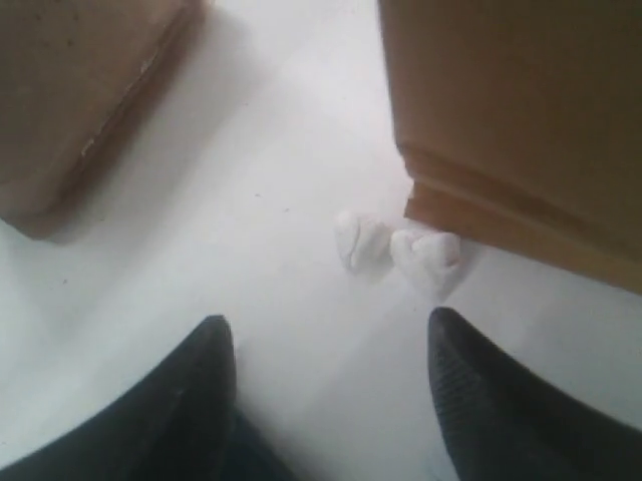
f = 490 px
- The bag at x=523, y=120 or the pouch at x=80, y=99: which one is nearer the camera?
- The bag is closer.
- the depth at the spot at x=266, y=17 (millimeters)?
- I'd say 212 millimeters.
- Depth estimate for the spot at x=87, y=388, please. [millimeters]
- About 174 millimeters from the camera.
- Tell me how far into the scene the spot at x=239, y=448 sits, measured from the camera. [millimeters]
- Estimated at 152 millimeters.
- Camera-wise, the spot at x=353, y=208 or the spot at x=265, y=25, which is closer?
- The spot at x=353, y=208 is nearer.
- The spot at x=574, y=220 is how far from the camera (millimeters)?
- Roughly 113 millimeters from the viewpoint.
